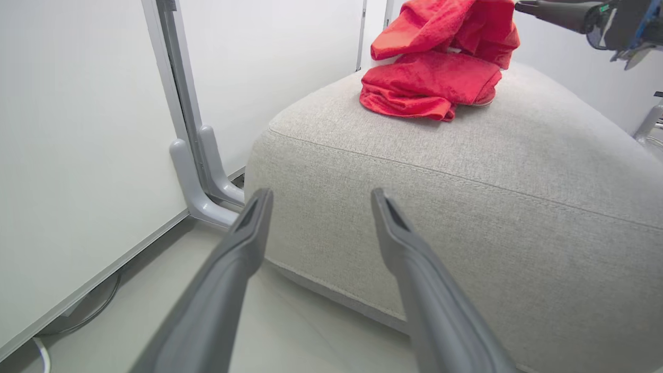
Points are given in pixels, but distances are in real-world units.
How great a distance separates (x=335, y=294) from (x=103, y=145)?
0.439m

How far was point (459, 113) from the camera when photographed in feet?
1.092

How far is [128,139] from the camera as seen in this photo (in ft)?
1.408

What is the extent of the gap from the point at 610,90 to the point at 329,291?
4.341 ft

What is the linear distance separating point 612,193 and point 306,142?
1.032 ft

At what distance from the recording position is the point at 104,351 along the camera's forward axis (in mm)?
412

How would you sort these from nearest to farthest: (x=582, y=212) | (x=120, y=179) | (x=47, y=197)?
(x=582, y=212), (x=47, y=197), (x=120, y=179)

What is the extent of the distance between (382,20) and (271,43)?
0.815 meters

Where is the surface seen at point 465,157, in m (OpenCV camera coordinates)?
(0.141, -0.031, 0.274)

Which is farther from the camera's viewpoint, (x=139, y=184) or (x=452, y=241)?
(x=139, y=184)

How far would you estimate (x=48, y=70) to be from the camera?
307mm

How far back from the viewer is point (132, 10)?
375 millimetres

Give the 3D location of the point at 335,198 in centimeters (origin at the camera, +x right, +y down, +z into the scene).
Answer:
(0.4, 1.4, 31.2)

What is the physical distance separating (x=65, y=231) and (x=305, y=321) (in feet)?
1.346

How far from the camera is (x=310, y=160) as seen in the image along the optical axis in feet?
1.053

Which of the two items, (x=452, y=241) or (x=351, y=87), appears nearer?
(x=452, y=241)

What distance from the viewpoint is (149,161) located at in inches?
18.80

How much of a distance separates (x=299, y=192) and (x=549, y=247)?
0.264 m

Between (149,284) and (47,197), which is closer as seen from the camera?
(47,197)

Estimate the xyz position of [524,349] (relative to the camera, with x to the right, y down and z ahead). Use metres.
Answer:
(0.216, 0.183, 0.290)

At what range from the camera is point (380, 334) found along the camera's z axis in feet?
1.513

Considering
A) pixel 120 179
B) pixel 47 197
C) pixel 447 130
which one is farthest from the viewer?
pixel 120 179

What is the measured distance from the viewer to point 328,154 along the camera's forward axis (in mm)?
314
